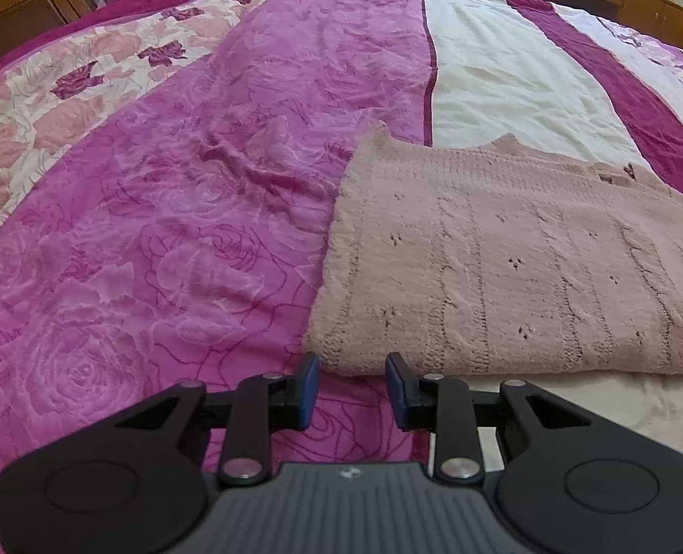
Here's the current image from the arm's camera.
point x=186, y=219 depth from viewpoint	273 mm.
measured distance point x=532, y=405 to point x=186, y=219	267 mm.
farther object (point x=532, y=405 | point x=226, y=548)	Point x=532, y=405.
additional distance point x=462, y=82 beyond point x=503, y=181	122 mm.
